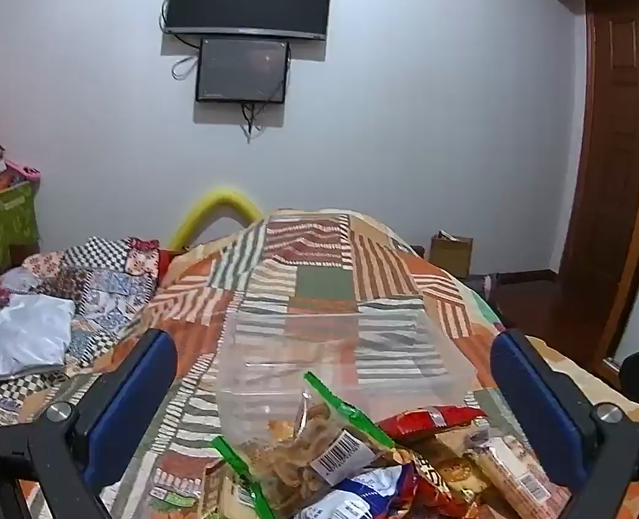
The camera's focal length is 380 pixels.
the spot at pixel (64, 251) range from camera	101.1 cm
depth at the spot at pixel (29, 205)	138.5 cm
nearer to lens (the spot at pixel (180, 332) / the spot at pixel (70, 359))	The spot at pixel (180, 332)
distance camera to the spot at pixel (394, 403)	40.9 cm
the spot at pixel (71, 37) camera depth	125.0 cm
